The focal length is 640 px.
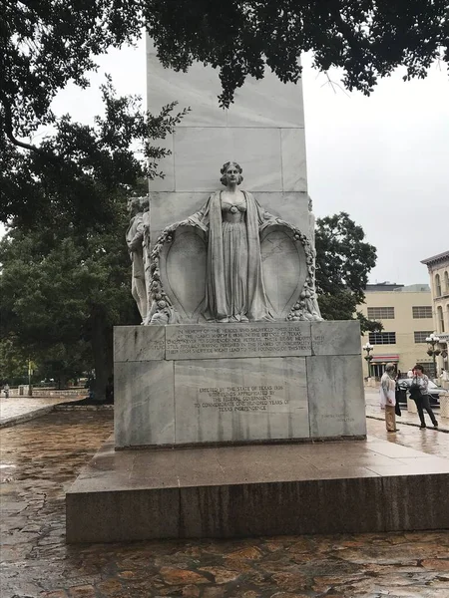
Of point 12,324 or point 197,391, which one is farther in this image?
point 12,324

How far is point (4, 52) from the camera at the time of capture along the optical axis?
6.30 m

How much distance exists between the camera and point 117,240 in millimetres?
32312

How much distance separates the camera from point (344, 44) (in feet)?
15.0

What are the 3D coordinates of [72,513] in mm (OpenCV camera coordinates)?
(-1316, 1859, 5496)

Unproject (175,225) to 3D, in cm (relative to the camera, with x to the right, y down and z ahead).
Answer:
(-71, -106, 919)

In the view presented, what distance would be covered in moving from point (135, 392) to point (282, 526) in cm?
326

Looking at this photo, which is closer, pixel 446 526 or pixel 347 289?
pixel 446 526

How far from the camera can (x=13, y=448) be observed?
49.9 ft

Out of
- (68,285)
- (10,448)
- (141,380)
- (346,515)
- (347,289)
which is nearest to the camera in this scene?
(346,515)

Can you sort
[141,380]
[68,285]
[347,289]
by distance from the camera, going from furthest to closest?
[347,289], [68,285], [141,380]

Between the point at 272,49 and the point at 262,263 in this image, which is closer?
the point at 272,49

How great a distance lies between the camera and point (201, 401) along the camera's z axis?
844 centimetres

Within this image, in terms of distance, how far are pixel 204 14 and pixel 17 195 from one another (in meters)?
4.19

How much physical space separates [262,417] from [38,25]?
536 cm

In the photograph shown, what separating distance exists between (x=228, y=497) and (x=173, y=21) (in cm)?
396

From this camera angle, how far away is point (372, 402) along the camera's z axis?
34438 millimetres

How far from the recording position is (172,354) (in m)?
8.48

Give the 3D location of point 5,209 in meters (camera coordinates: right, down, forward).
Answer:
(-2.70, -1.10, 7.85)

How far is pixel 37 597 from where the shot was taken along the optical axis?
4309 millimetres

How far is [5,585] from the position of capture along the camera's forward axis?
4.61 meters

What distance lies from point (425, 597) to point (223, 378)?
4.66m

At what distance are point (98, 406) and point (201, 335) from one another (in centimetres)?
2546
